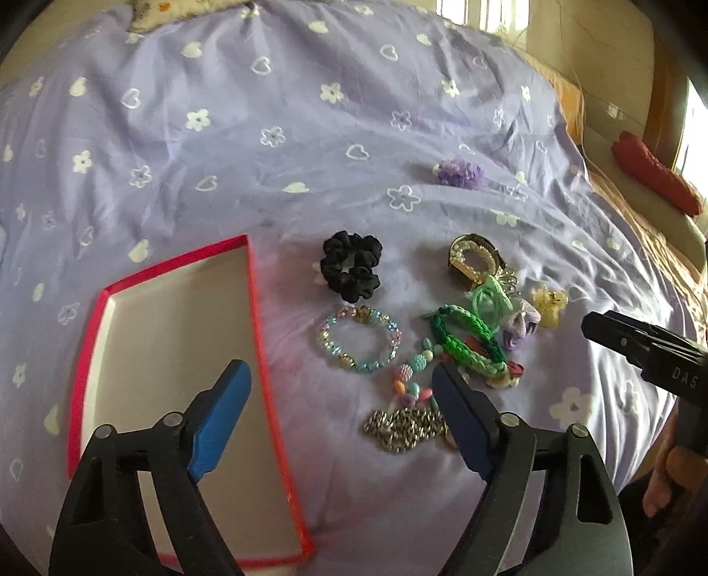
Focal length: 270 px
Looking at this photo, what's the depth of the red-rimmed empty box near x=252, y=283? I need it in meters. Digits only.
0.223

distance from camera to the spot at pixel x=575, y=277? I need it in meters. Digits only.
0.250

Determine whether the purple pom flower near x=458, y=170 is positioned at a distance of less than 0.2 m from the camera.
no

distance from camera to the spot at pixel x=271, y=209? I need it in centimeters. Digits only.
32.2

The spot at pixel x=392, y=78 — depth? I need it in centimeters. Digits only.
39.0

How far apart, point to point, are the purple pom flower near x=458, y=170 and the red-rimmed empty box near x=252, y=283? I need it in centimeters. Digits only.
32.9

